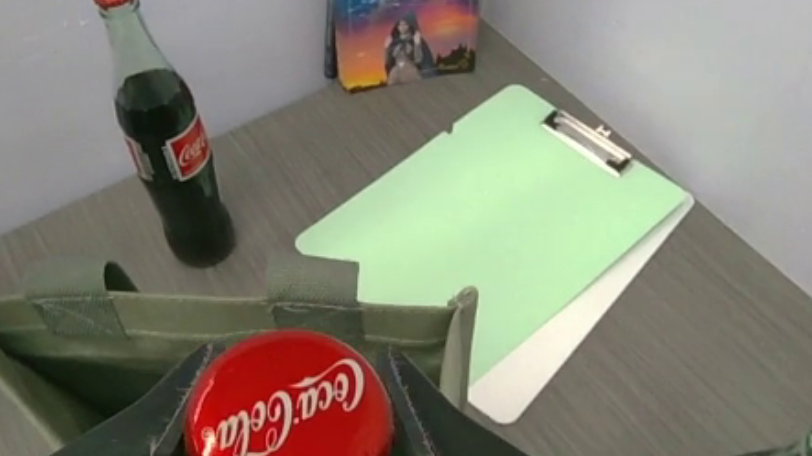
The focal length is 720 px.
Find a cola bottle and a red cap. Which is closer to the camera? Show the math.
Cola bottle: pixel (160, 123), depth: about 53.3 cm
Red cap: pixel (290, 434), depth: about 9.5 cm
Comparison: 9.5 < 53.3
Closer to the camera: red cap
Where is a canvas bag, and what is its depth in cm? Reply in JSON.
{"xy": [76, 347], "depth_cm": 33.7}
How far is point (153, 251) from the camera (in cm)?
69.7
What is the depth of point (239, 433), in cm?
9.5
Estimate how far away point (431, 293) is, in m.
0.639
